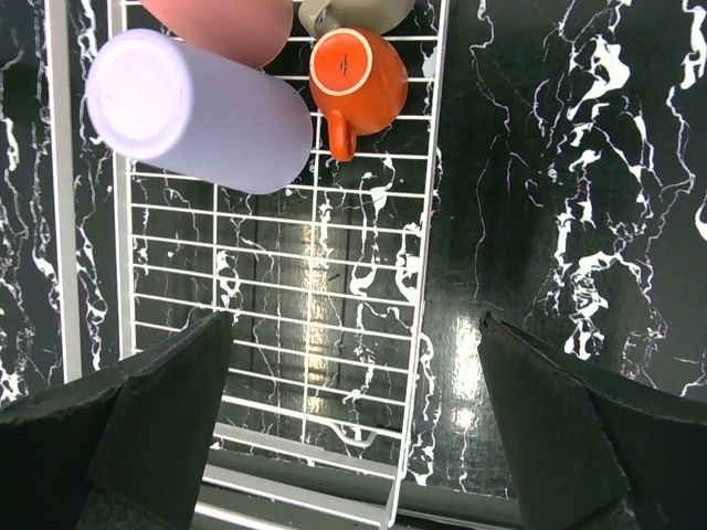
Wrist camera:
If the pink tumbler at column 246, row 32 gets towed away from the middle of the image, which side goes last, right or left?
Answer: right
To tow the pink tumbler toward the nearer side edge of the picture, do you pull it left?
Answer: yes
